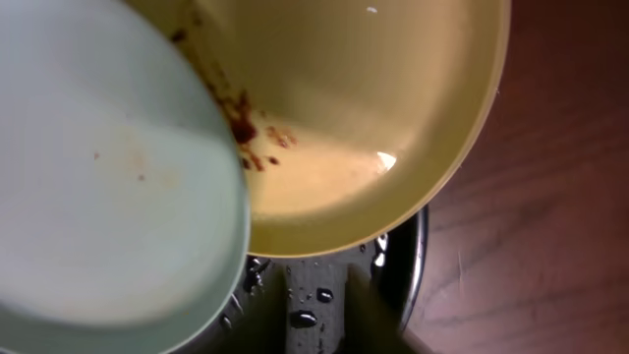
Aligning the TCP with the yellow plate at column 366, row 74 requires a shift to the right.
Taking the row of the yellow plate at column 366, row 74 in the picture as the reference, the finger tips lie below it.
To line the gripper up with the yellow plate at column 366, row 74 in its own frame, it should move 23mm to the right and 54mm up.
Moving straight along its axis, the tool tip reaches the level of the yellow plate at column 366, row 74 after 70mm.
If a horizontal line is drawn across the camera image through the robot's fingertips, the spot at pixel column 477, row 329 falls below it.
